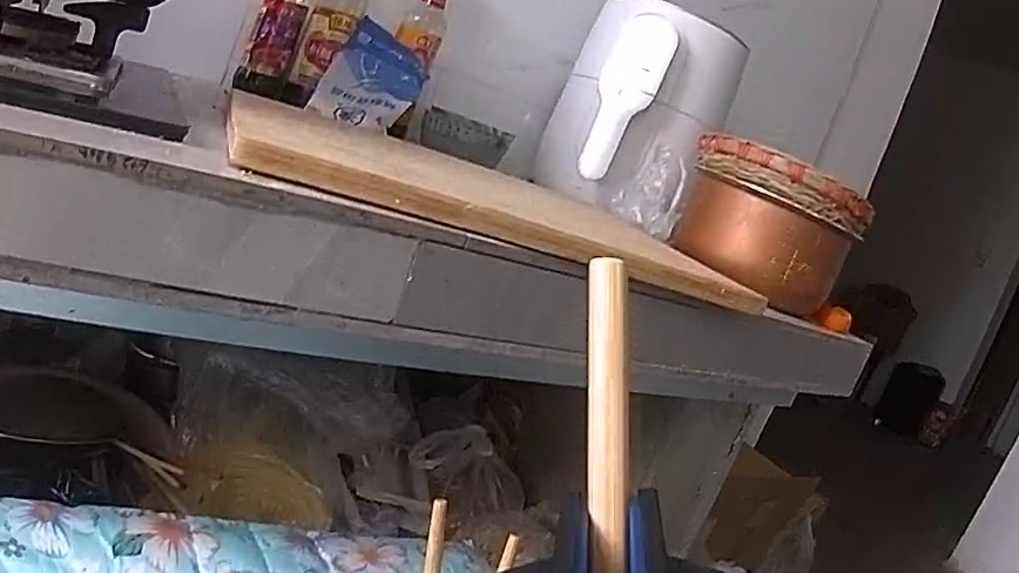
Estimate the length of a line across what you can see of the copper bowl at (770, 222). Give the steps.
Physical size ~ 18.9 cm
Edges: (690, 184), (843, 262)
Apparent size = sqrt((843 - 690)**2 + (262 - 184)**2) = 172 px
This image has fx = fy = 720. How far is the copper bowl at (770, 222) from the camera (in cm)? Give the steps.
Depth = focal length * physical size / apparent size = 720 * 18.9 / 172 = 79.1 cm
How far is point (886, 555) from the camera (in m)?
2.423
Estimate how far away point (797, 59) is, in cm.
139.2
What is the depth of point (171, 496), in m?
0.538
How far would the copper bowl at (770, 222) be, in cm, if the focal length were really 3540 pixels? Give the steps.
Depth = focal length * physical size / apparent size = 3540 * 18.9 / 172 = 389.0 cm
